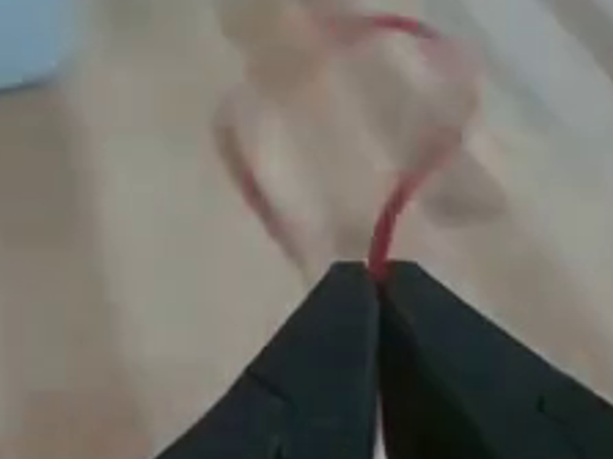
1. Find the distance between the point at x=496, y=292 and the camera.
That's 352 mm.
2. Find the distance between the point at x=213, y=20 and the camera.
That's 466 mm.
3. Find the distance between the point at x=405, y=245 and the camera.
That's 364 mm.
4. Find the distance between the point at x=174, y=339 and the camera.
That's 327 mm.
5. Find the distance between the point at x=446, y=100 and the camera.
That's 431 mm.
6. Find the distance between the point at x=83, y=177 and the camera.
That's 381 mm.
